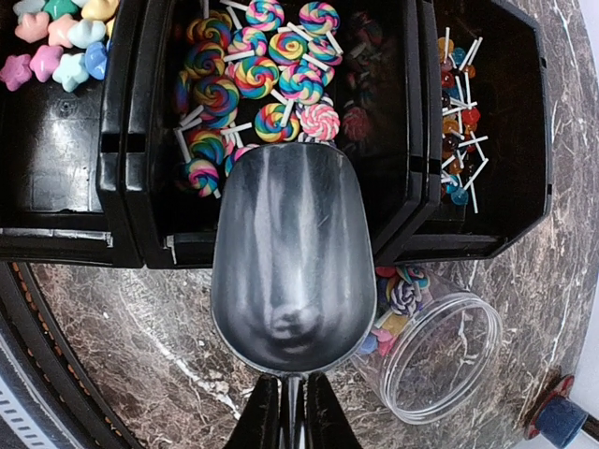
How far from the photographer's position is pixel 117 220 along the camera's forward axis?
11.3 cm

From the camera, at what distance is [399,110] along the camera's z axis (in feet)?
0.430

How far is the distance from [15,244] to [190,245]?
0.314 feet

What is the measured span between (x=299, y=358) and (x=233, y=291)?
0.030 meters

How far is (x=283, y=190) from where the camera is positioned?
0.364ft

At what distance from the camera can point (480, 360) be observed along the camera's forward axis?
0.174 metres

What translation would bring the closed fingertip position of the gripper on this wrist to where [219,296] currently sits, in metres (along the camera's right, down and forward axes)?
(-0.024, -0.028, 0.008)

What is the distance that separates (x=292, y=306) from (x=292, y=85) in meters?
0.133

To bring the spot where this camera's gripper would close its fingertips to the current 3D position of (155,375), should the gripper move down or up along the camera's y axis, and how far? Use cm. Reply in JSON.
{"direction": "down", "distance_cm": 6.2}

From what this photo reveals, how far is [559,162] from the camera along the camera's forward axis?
0.937 feet

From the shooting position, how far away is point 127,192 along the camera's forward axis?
0.101 meters

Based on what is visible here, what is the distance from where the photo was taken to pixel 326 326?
0.096 meters

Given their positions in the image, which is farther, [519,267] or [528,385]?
[528,385]

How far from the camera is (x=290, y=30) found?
174mm

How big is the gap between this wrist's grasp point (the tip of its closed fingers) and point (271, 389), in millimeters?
21

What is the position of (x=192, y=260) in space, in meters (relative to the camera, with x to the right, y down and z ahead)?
(-0.047, 0.017, 0.148)

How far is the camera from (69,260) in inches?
5.26

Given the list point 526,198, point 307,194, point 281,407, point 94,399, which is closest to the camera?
point 281,407

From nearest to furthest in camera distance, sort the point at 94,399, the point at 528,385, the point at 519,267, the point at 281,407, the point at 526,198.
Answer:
1. the point at 281,407
2. the point at 526,198
3. the point at 94,399
4. the point at 519,267
5. the point at 528,385

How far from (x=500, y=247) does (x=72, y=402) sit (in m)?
0.357

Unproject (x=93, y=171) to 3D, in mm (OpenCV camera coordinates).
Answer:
(-117, -32, 164)

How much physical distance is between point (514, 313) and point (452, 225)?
8.44 inches

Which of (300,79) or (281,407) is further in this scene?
(300,79)

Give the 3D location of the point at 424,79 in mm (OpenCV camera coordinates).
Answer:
(61, -66, 126)

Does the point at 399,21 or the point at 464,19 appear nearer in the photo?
the point at 399,21

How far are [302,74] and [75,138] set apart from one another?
0.143m

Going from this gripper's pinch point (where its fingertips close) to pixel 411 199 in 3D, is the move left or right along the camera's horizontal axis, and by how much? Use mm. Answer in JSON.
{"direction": "right", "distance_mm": 51}
